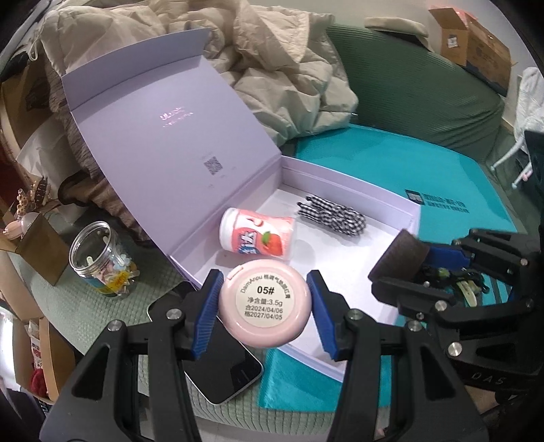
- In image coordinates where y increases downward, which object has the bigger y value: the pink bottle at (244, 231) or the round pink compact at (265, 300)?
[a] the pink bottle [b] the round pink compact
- [b] the round pink compact
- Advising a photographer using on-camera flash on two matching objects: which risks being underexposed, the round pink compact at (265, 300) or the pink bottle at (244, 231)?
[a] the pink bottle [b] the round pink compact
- [a] the pink bottle
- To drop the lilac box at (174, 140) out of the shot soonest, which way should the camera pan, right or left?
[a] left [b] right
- [b] right
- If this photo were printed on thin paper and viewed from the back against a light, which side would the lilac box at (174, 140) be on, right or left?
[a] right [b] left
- [a] right
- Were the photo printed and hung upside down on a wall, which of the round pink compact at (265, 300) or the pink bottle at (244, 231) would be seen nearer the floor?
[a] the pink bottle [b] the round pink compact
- [a] the pink bottle
